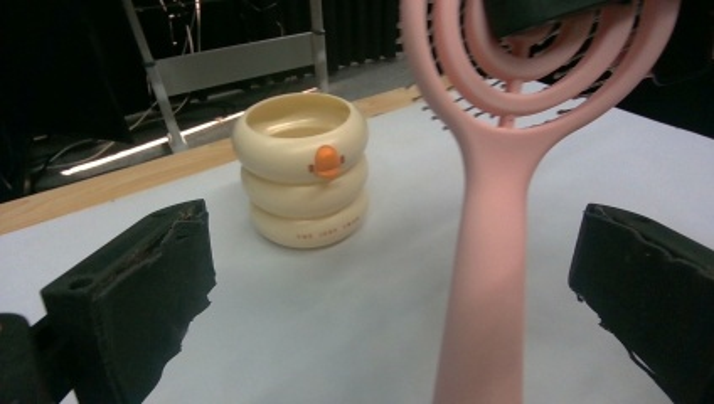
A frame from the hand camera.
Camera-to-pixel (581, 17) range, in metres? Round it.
0.1
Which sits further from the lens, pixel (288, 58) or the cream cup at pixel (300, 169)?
pixel (288, 58)
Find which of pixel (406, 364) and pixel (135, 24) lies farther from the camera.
pixel (135, 24)
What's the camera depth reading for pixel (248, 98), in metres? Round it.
2.1
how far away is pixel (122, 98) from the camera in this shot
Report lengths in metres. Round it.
1.6
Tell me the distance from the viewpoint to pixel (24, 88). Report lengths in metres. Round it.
1.5
